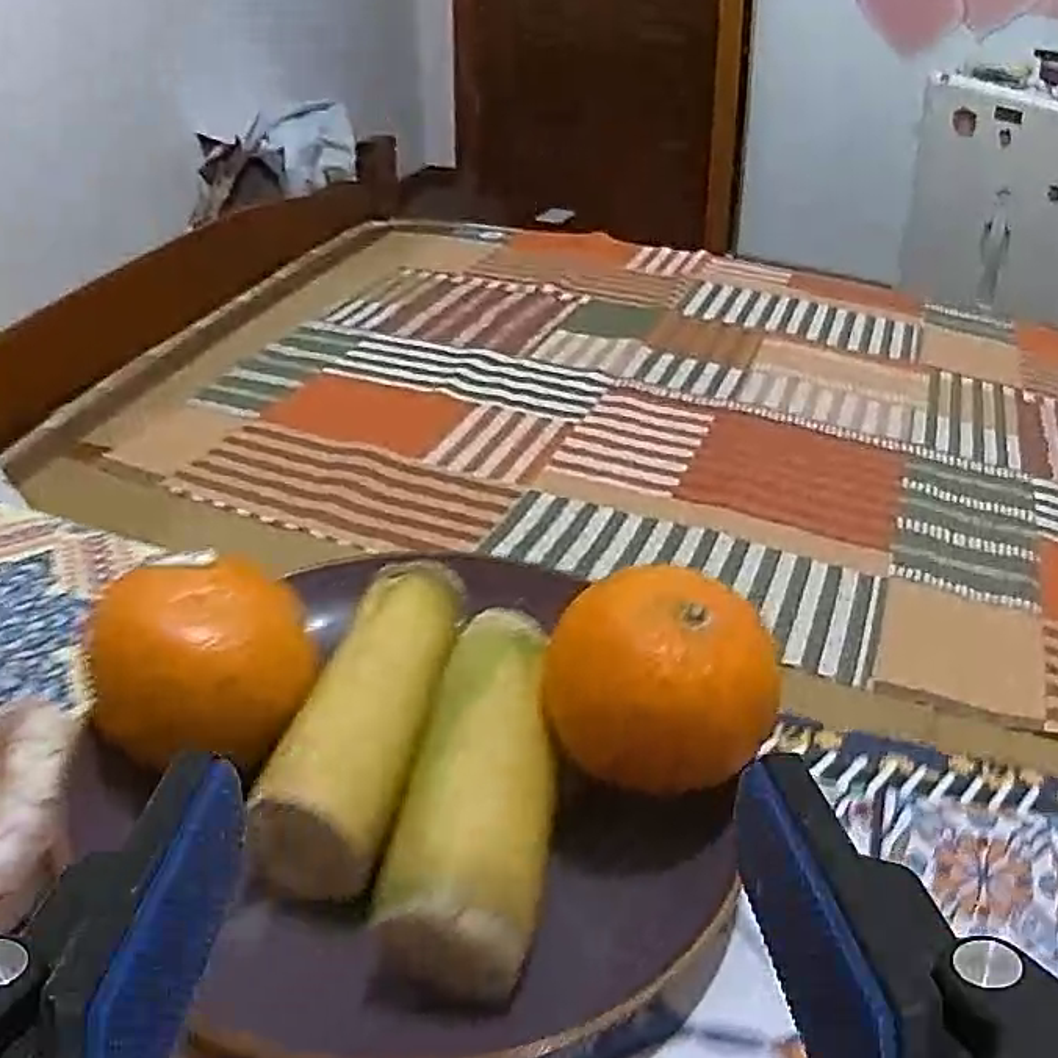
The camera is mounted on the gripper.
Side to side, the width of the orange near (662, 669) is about 6.1 centimetres.
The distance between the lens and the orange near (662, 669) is 23.3 centimetres.
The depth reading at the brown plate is 24.0 centimetres.
